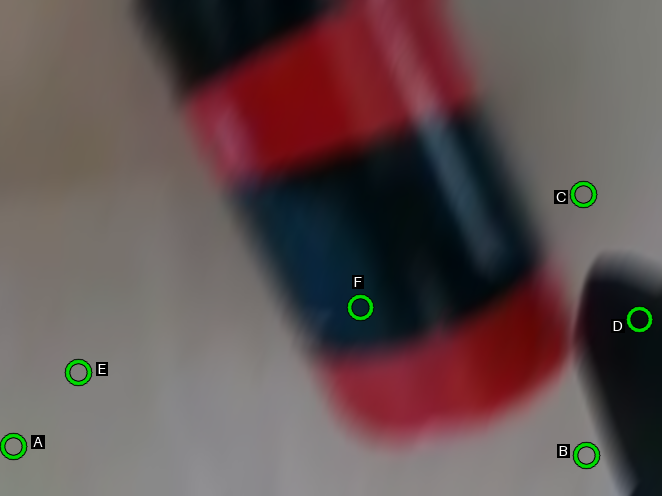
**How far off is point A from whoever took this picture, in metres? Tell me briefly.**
Looks like 0.144m.

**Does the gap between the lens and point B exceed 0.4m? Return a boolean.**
false

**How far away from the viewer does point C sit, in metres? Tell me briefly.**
About 0.147m from the camera.

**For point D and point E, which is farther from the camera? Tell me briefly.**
Point E, by depth.

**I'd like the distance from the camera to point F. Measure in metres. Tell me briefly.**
Looks like 0.105m.

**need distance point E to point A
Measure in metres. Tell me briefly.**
approx 0.015m

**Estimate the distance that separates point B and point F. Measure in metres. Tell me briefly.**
My estimate is 0.069m.

